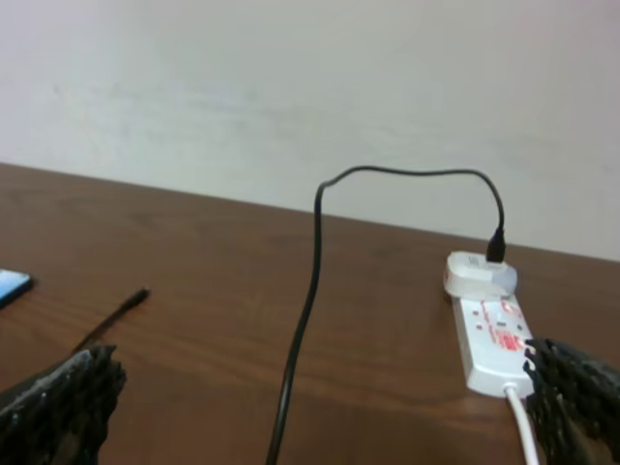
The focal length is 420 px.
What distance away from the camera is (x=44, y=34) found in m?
0.603

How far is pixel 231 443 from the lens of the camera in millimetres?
282

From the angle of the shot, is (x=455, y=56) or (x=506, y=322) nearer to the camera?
(x=506, y=322)

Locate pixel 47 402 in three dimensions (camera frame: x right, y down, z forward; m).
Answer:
(-0.046, 0.030, 0.074)

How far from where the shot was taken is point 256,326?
1.285ft

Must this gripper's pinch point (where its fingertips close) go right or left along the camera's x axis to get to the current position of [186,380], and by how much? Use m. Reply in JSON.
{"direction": "left", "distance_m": 0.097}

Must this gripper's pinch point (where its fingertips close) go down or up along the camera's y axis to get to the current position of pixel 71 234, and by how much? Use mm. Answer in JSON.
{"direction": "up", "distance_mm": 32}

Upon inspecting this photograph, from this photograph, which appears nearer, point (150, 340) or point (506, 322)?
point (150, 340)

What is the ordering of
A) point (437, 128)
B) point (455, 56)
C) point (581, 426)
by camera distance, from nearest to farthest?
point (581, 426), point (455, 56), point (437, 128)

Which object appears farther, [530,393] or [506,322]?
[506,322]

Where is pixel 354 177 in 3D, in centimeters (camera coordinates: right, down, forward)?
(6.5, -8.0, 60.7)

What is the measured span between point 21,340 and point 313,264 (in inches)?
11.46

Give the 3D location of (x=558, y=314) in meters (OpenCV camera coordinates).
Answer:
(0.274, 0.090, 0.456)

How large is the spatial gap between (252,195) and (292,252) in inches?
6.48

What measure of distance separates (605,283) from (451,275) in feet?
0.835

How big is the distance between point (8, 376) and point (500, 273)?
0.436 meters

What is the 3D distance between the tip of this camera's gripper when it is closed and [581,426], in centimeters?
5.2

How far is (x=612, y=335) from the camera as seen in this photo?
430 millimetres

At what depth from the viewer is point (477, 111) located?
54.2cm

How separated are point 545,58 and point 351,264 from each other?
0.345m

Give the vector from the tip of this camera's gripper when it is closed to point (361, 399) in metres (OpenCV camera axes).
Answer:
(0.038, 0.094, 0.227)

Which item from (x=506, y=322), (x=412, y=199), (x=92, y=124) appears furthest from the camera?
(x=92, y=124)

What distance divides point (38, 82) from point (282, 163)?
39.4 centimetres

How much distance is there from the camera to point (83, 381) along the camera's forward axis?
8.5 centimetres

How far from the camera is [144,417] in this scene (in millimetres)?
295

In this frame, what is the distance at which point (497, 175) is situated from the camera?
571mm

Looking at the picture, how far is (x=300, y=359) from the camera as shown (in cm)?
35.6
